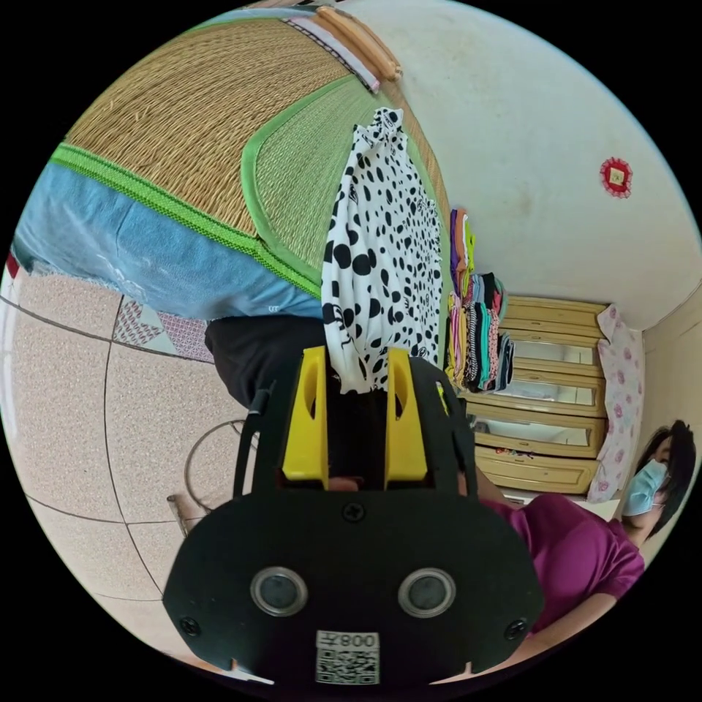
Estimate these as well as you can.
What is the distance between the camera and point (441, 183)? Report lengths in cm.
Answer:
108.1
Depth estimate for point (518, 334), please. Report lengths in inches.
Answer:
84.7
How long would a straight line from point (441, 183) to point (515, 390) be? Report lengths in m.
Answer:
2.432
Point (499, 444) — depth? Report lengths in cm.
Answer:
201.9
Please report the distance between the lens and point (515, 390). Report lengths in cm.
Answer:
210.8
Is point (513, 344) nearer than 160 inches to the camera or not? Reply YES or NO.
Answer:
YES.
